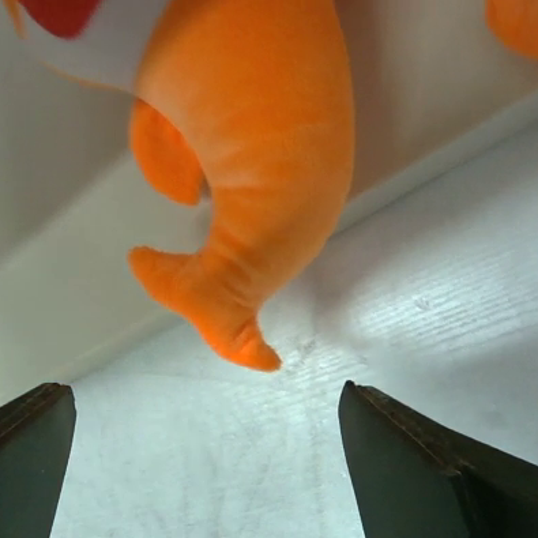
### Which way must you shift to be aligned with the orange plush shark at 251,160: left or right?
Right, I think.

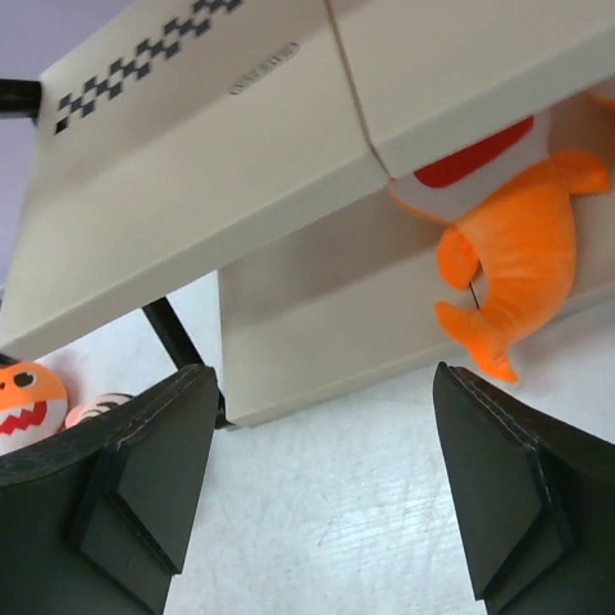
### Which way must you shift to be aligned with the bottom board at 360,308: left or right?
Right, I think.

